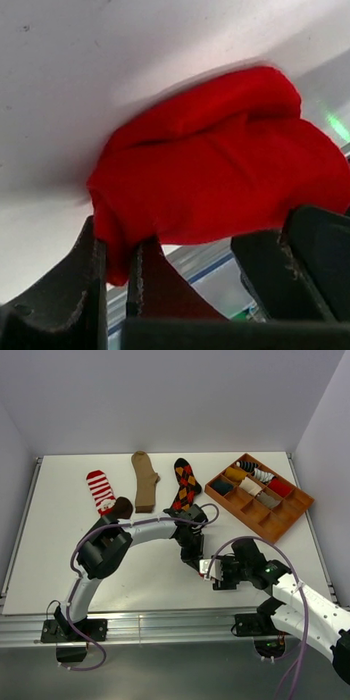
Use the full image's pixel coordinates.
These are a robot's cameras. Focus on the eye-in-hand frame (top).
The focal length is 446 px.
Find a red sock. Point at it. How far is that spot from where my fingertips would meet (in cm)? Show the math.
Where the fingertips would meet: at (126, 228), depth ≈ 14.9 cm
Red sock: at (219, 167), depth ≈ 13.3 cm
Ahead = object depth − fingertip depth = 13.3 − 14.9 = -1.6 cm
Right of the fingertips ≈ 2.9 cm
Down from the fingertips ≈ -2.0 cm
Total distance = √(ahead² + right² + down²) = √((-1.6)² + 2.9² + (-2.0)²) = 3.9 cm
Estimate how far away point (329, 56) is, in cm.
17.2
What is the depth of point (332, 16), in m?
0.150
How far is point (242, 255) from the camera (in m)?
0.196
